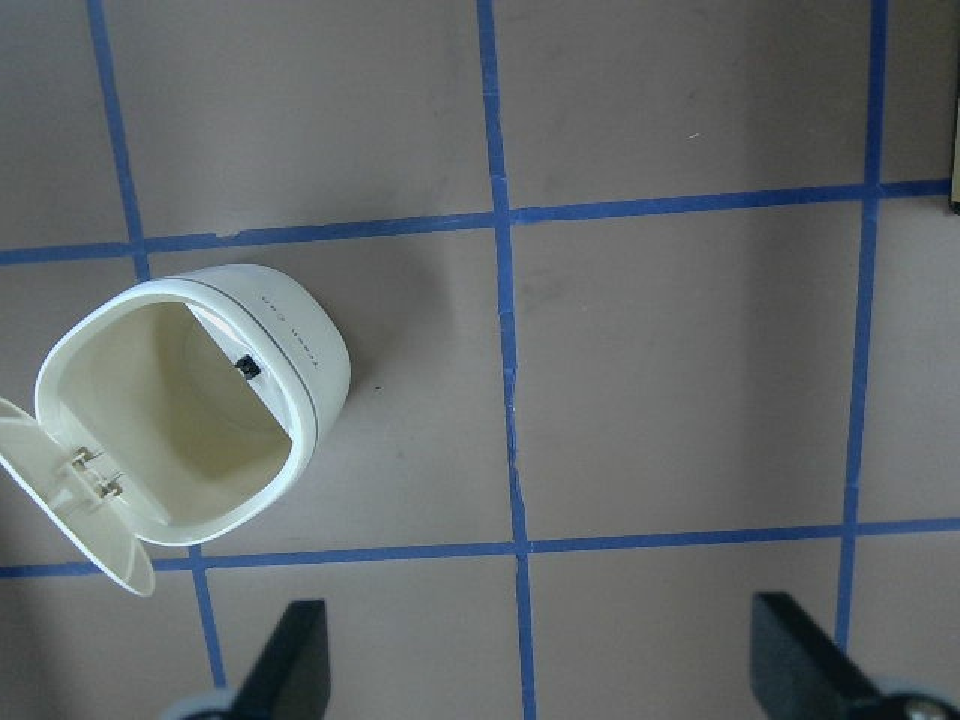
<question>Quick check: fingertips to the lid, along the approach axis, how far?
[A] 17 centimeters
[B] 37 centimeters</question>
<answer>[A]</answer>
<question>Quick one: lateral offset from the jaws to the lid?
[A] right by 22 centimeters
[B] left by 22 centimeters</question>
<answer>[B]</answer>
